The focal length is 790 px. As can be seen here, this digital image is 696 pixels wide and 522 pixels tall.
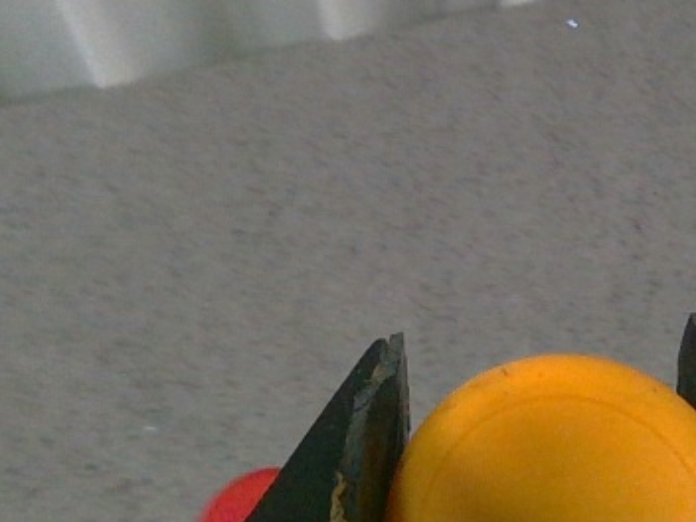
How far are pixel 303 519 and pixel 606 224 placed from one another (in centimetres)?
31.9

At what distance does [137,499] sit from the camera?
1.023 feet

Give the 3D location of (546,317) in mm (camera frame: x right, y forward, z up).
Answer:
(85, 335, -24)

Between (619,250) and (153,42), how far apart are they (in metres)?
0.29

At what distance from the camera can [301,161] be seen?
0.42m

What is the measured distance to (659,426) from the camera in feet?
0.25

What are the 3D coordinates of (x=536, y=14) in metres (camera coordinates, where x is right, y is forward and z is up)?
(0.119, 0.480, 0.156)

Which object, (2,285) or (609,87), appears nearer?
(2,285)

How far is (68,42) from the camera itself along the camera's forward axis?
0.46 m

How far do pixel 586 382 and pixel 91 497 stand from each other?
27.3 centimetres

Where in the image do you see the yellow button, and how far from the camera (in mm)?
(568, 513), 75 mm

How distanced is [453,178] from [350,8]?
143 millimetres

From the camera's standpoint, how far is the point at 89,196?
42.4 cm

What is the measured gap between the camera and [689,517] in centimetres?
7.2

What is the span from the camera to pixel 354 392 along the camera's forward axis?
86mm

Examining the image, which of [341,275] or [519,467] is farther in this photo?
[341,275]

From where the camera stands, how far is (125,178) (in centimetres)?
42.8

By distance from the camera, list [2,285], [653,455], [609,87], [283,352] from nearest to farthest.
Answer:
[653,455], [283,352], [2,285], [609,87]
